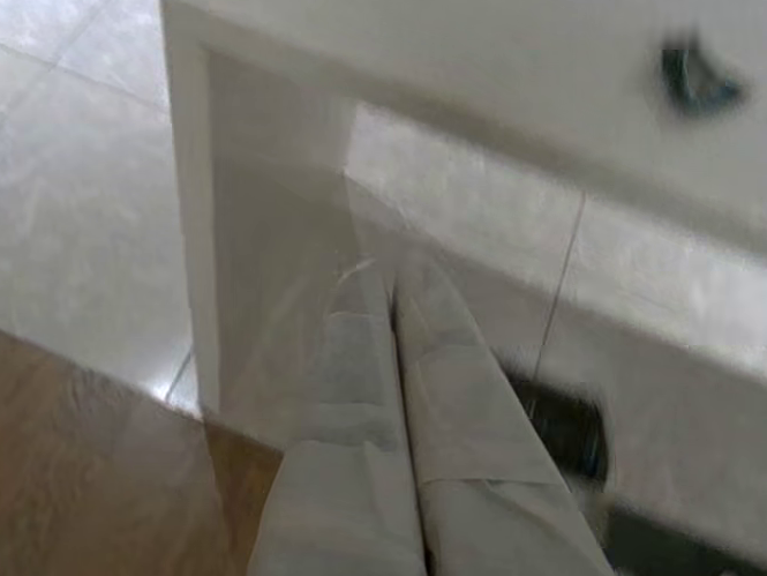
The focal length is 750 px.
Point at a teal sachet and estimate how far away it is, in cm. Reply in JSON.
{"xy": [696, 82], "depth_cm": 58.5}
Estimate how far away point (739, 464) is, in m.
1.403
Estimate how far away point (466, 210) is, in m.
1.554
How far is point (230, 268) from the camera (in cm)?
94.2
